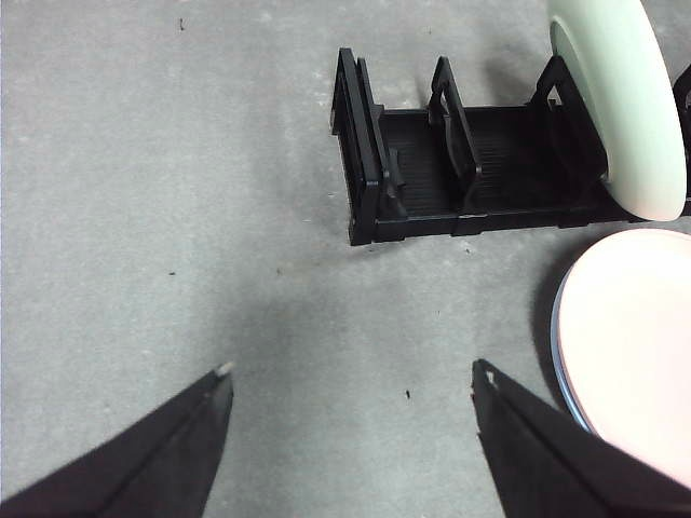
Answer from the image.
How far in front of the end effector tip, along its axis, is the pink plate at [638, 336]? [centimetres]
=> About 21.1 centimetres
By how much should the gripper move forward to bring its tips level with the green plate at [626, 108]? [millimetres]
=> About 182 millimetres
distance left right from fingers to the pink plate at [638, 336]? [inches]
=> Right: 8.1 inches
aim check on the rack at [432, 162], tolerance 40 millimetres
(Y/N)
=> N
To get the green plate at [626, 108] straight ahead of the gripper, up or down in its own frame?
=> Up
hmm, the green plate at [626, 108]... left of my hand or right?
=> Right
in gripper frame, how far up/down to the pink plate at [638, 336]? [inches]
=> Down: 4.2 inches
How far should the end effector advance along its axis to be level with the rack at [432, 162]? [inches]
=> About 12.0 inches
